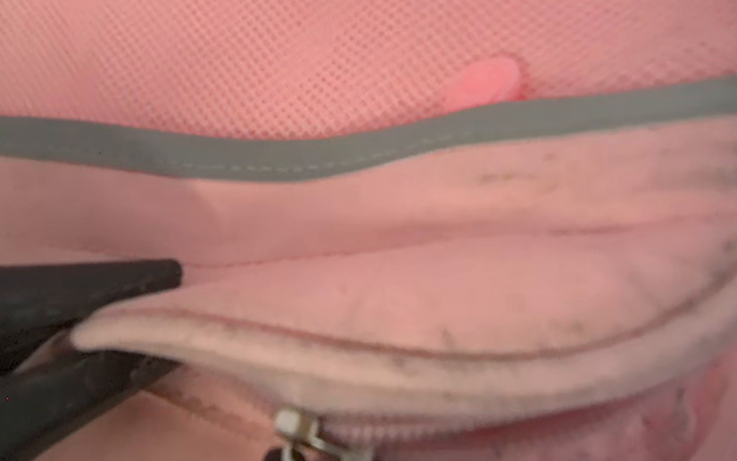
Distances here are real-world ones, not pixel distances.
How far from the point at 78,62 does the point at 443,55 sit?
8.4 centimetres

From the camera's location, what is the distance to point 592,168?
0.317ft

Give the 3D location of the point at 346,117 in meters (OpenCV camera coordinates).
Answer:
(-0.005, -0.020, 0.110)

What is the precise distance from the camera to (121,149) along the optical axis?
122 millimetres

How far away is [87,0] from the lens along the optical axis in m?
0.131

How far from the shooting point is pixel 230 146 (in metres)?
0.115

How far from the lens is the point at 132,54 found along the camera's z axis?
126 mm

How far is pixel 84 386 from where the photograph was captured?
102 millimetres

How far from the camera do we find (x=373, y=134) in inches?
4.23

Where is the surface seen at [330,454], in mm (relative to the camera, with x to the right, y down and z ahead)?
(-7, 31, 98)

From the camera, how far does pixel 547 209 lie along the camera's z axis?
0.322 ft

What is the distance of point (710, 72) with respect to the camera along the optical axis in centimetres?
9.9

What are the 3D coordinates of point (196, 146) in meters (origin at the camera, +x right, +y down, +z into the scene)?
(-0.035, -0.016, 0.117)
